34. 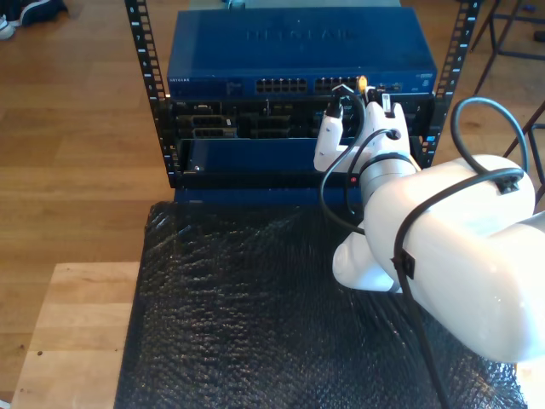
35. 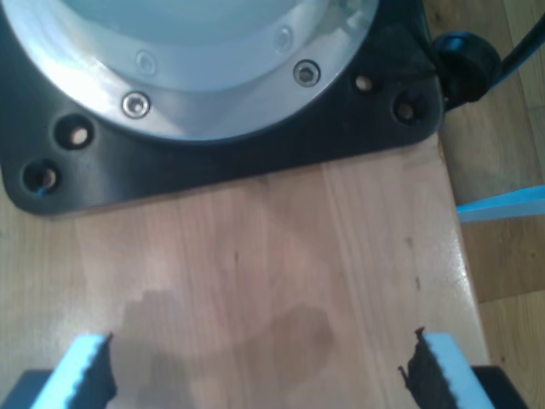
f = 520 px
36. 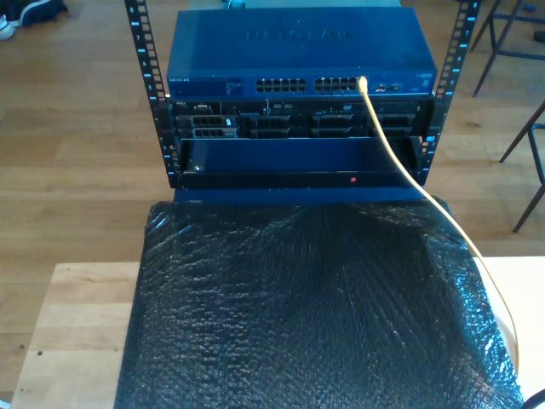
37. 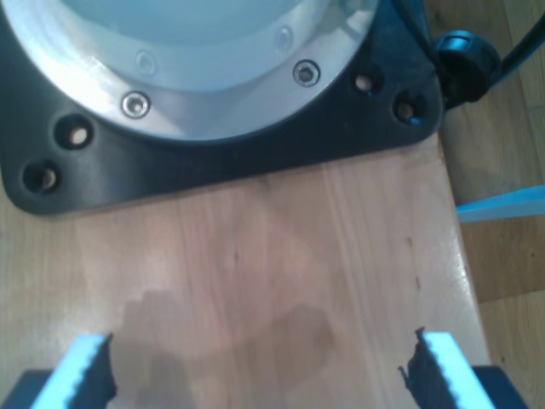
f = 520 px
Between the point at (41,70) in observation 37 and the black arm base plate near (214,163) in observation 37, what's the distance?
Straight-line distance, the point at (41,70) in observation 37 to the black arm base plate near (214,163) in observation 37: 5.8 cm.

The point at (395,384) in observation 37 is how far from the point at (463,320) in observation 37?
In the real scene, the point at (463,320) in observation 37 and the point at (395,384) in observation 37 are separated by 3.2 cm, point to point.

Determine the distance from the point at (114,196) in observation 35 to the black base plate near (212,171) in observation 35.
The segment joining the point at (114,196) in observation 35 and the black base plate near (212,171) in observation 35 has a length of 3.3 cm.

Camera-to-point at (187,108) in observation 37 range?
The z-distance from the camera to the point at (187,108) in observation 37 is 14.9 cm.

